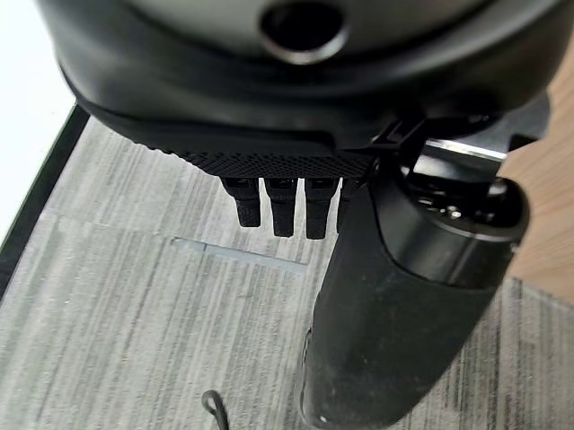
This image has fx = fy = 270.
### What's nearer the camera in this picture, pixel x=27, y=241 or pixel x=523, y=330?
pixel x=523, y=330

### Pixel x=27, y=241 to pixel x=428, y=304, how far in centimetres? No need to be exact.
84 cm

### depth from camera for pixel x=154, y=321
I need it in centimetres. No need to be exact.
55 cm

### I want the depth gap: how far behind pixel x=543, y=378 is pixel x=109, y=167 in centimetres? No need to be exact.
24 cm

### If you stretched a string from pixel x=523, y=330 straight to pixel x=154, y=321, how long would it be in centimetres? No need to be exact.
69 cm

